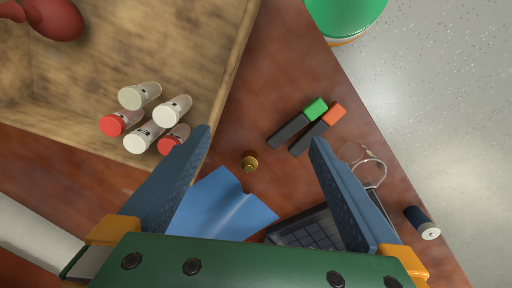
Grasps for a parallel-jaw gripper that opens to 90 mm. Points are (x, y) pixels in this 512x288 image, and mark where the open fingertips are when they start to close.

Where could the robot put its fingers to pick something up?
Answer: [[407, 228], [434, 215]]

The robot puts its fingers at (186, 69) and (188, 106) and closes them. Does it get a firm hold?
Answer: No

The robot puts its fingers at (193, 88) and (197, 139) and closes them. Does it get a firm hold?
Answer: No

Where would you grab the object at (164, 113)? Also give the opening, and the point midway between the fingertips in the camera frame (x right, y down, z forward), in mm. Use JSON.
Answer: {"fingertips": [[160, 94], [187, 124]], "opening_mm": 52, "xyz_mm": [-114, -47, 287]}

